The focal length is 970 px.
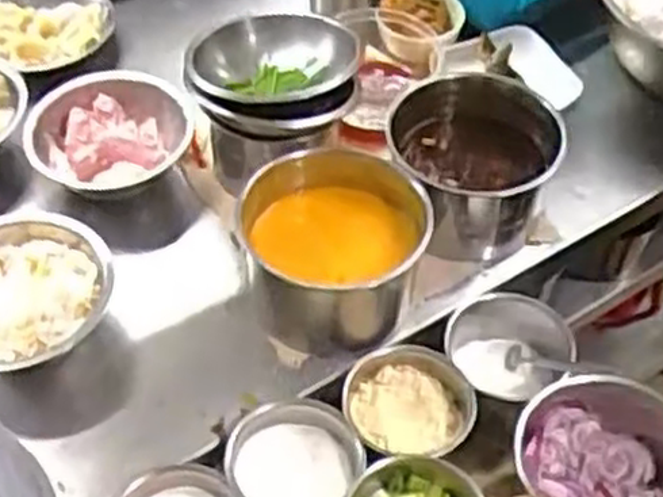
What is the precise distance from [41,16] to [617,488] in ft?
2.649

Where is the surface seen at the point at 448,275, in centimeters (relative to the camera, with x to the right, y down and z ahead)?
(11.6, 2.7, 96.0)

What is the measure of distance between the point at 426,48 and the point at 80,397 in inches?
21.51

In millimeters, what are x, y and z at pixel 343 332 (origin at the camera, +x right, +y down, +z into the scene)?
(10, 75, 868)

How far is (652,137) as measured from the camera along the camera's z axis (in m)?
1.111

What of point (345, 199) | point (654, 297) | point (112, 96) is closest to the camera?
point (345, 199)

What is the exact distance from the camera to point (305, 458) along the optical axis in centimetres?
86.8

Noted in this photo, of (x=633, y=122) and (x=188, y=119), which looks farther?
(x=633, y=122)

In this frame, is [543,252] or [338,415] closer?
[338,415]

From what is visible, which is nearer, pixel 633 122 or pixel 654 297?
pixel 633 122

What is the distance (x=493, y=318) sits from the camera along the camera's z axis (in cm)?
95.4

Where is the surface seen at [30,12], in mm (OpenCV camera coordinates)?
(-348, -272, 1127)

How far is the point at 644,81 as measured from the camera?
110.3cm

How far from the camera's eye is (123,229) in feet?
3.267

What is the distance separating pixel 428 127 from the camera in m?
1.015

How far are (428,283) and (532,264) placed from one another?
4.24 inches

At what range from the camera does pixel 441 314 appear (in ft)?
2.997

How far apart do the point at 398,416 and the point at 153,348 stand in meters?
0.232

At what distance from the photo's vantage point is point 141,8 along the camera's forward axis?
3.910 ft

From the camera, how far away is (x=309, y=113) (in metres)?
0.907

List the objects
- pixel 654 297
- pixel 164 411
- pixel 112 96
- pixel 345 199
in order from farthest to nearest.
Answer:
1. pixel 654 297
2. pixel 112 96
3. pixel 345 199
4. pixel 164 411

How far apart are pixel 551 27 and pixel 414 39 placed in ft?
0.562

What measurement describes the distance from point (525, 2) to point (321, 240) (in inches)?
15.95
